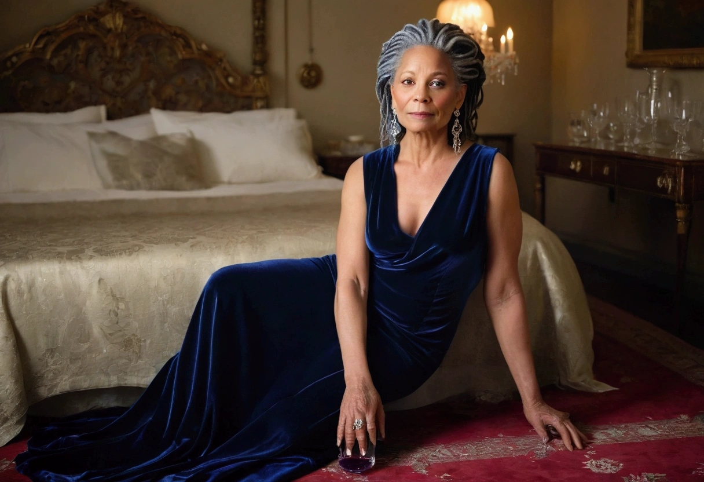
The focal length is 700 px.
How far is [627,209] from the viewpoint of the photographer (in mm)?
4391

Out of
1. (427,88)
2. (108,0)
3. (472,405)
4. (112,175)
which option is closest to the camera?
(427,88)

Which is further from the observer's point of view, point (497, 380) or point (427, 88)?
point (497, 380)

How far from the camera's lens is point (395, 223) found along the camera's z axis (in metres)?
1.95

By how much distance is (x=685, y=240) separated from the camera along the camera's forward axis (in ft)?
10.2

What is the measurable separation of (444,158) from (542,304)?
2.36 feet

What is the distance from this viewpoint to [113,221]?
2.75 meters

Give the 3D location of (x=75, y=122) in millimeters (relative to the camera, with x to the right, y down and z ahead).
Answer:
(-1585, -679, 4012)

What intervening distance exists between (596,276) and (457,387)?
7.44ft

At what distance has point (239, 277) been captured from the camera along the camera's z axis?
2010 mm

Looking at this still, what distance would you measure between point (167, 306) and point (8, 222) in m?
0.97

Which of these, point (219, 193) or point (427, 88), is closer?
point (427, 88)

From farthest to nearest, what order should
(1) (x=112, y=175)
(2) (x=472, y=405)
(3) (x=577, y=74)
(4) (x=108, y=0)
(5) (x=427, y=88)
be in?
(3) (x=577, y=74), (4) (x=108, y=0), (1) (x=112, y=175), (2) (x=472, y=405), (5) (x=427, y=88)

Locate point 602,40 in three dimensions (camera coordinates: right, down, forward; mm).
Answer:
(1670, -1331, 4656)

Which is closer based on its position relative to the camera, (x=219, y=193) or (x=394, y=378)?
(x=394, y=378)

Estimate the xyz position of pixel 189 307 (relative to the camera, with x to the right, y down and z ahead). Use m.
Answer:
(-0.52, 0.21, 2.25)

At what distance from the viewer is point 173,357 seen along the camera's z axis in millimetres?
2121

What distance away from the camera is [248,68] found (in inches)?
186

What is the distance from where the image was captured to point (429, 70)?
1838mm

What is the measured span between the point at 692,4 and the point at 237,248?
9.62 ft

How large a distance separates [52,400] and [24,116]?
87.7 inches

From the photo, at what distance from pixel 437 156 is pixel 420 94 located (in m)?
0.23

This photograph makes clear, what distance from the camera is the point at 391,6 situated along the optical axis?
16.4 feet
